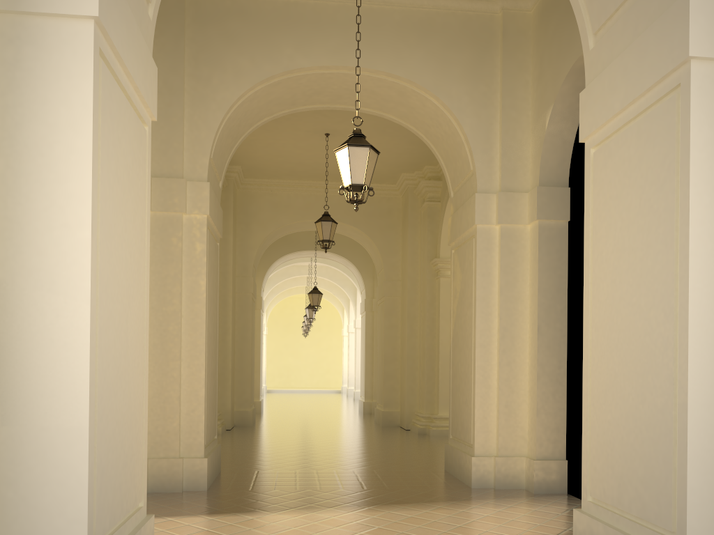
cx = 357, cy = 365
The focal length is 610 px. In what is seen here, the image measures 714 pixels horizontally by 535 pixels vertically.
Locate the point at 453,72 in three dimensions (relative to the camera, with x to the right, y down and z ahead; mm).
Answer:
(1309, -3961, 8274)

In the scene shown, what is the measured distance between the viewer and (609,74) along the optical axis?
4758 mm

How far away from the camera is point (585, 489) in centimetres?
514

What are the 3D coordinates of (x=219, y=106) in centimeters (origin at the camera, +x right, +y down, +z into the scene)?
(-179, -336, 796)

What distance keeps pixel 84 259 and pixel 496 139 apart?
647 centimetres

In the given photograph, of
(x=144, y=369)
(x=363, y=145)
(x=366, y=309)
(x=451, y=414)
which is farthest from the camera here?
(x=366, y=309)

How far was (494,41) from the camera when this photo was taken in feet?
27.3

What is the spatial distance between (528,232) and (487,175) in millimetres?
961

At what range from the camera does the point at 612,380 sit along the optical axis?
472cm

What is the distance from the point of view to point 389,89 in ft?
28.4

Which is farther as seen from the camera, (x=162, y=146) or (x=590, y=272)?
(x=162, y=146)

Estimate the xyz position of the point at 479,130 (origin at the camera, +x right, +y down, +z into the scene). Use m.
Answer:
(1.67, -3.19, 8.31)

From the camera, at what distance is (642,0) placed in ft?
14.3

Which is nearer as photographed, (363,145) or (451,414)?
(363,145)

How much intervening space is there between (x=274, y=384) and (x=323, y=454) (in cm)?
3204

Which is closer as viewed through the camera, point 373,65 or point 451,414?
point 373,65

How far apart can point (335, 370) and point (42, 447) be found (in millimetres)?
39896

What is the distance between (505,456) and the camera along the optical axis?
324 inches

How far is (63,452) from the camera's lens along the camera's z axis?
11.3 feet

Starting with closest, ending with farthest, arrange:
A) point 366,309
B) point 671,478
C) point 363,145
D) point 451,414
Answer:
point 671,478 → point 363,145 → point 451,414 → point 366,309

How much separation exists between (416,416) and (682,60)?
40.7ft

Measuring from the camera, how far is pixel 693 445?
3820mm

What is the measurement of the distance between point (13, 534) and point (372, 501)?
454 centimetres
